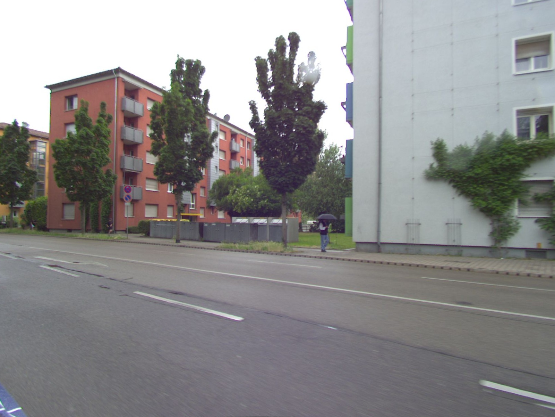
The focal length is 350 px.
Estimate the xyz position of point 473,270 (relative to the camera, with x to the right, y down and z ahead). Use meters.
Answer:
(6.09, 1.86, 11.12)

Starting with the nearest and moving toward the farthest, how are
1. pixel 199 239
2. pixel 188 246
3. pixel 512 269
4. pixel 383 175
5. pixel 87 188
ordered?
pixel 512 269 → pixel 383 175 → pixel 188 246 → pixel 199 239 → pixel 87 188

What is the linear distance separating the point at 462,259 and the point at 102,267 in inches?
517

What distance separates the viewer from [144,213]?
3512 centimetres

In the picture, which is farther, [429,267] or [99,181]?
[99,181]

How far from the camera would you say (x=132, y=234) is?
3242 cm

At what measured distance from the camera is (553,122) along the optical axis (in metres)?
16.1

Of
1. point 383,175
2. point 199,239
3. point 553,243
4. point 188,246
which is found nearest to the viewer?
point 553,243

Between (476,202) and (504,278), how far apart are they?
5.64 m

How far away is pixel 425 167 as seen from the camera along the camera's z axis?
50.4 feet

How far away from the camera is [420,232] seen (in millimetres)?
15341

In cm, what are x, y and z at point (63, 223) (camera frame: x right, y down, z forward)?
(-2212, 154, 3468)

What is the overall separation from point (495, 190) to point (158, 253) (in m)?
14.9

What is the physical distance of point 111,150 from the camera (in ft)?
106

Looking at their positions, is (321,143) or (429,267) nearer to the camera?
(429,267)

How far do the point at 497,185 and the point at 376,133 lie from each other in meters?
5.26

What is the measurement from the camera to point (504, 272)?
10.6 meters

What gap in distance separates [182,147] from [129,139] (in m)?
16.0

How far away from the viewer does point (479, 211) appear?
1453cm

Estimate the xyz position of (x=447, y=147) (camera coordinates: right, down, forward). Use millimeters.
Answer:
(7175, -2498, 15042)

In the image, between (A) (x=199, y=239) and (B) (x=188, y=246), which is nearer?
(B) (x=188, y=246)

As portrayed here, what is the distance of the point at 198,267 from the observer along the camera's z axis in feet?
36.3

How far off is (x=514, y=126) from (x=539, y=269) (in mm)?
5976
